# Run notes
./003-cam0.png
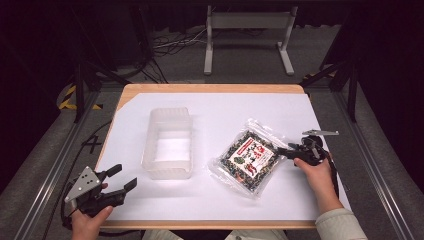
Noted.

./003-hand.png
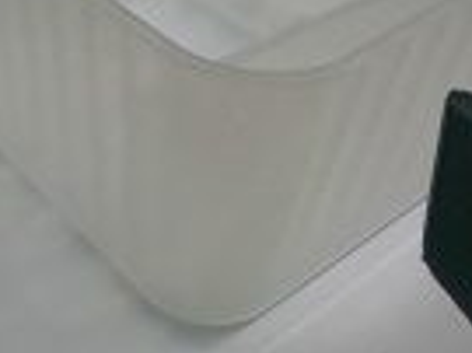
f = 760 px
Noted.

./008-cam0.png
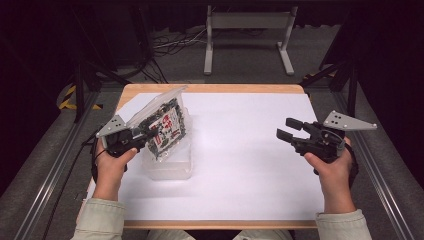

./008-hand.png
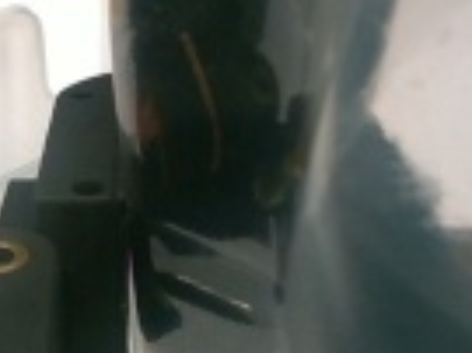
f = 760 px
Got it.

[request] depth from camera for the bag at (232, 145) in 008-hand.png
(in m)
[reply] The camera is 0.086 metres from the bag at (232, 145) in 008-hand.png.
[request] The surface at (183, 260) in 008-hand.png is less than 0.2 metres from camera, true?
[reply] Yes.
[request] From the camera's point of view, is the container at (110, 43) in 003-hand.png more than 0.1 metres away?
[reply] Yes.
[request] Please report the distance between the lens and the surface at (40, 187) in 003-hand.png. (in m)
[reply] I'd estimate 0.228 metres.
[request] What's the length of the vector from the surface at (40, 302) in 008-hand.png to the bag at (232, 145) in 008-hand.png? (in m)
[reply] Straight line: 0.028 metres.
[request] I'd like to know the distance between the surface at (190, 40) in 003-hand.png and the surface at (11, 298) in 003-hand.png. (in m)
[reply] Just about 0.145 metres.
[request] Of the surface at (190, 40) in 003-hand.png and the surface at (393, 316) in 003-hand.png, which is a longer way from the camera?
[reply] The surface at (190, 40) in 003-hand.png, it's more distant.
